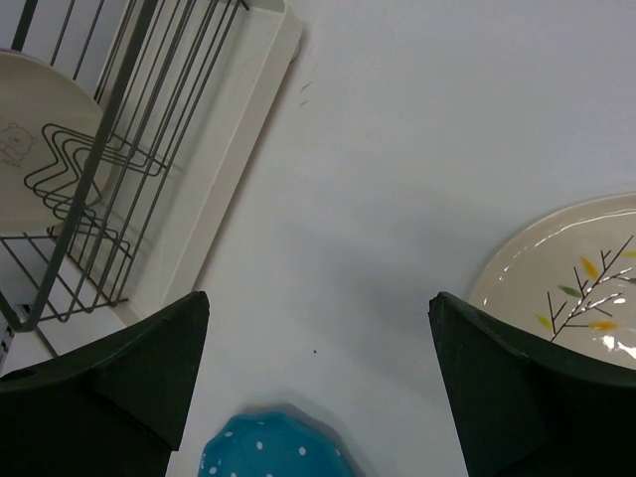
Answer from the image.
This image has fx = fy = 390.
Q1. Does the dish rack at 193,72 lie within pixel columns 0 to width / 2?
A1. yes

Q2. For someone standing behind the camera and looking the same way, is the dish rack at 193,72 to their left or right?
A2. left

